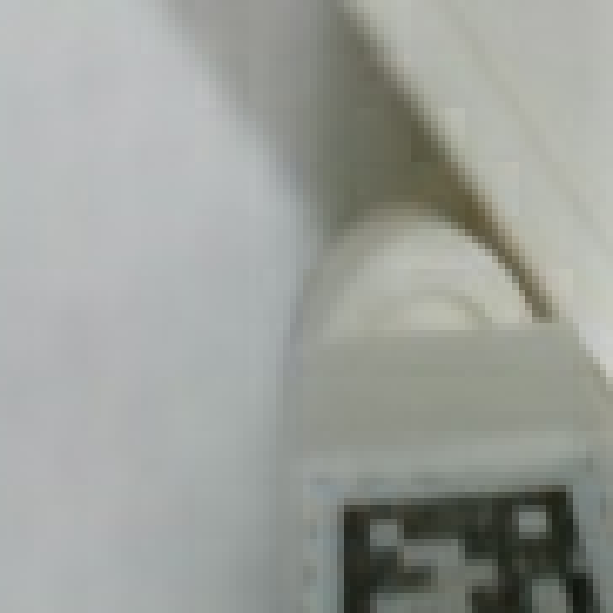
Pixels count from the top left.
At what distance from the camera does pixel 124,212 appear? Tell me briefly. From where the picture was taken, pixel 124,212 is about 14.7 cm away.
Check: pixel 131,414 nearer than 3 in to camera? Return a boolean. false
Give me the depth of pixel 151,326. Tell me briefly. Pixel 151,326 is at a depth of 14.8 cm.
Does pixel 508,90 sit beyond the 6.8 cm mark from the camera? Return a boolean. true
